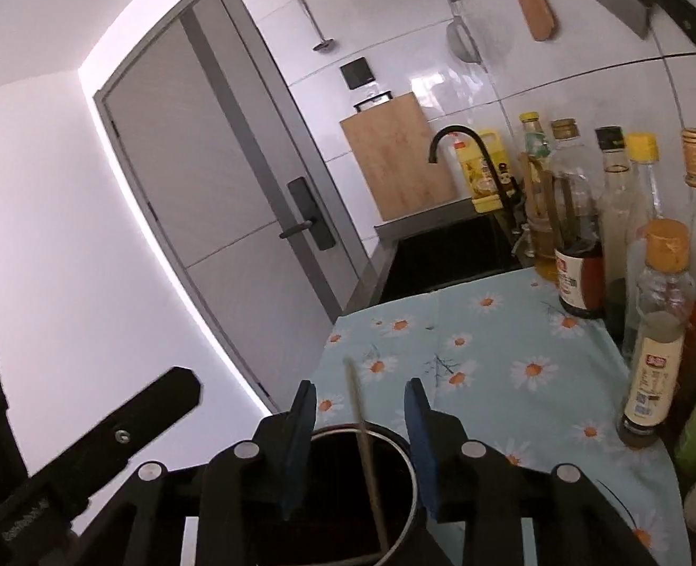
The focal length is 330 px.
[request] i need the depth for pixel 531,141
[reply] I'd estimate 46.3 centimetres.
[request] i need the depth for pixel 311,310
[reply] I'd estimate 136.1 centimetres.
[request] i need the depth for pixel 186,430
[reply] I'd estimate 129.1 centimetres.
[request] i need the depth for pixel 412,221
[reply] I'd estimate 101.9 centimetres.
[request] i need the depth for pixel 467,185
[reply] I'd estimate 93.7 centimetres.
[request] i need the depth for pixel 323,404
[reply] I'd estimate 45.4 centimetres.
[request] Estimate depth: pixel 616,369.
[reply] Roughly 26.0 centimetres.
